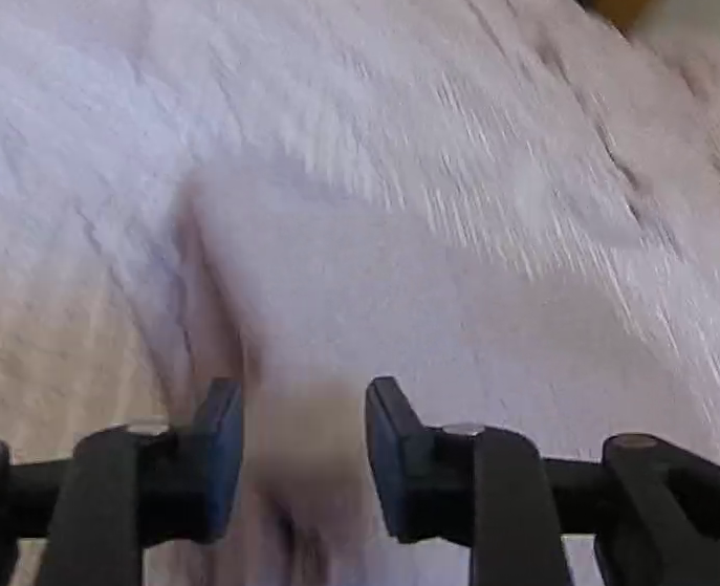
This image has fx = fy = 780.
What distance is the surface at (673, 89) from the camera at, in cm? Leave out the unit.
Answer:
149.7
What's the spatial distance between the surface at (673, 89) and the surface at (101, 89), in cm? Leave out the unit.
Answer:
144.6
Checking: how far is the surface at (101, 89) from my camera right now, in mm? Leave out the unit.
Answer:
318
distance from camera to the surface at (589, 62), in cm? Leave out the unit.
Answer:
129.8
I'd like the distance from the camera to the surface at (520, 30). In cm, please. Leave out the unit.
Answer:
125.5
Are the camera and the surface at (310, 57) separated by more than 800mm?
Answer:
no
